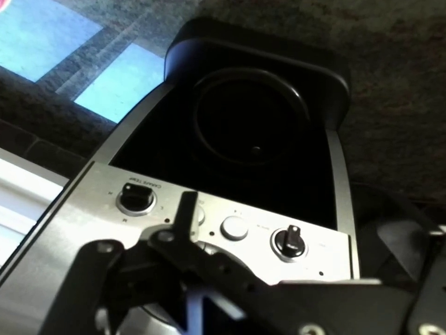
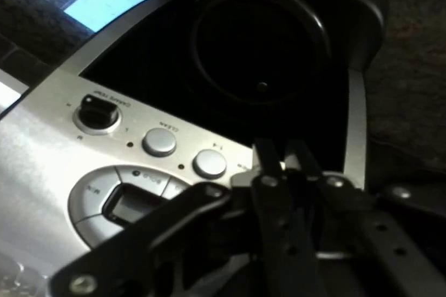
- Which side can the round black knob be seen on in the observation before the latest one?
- Right.
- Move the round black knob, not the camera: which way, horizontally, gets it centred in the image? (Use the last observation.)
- Right.
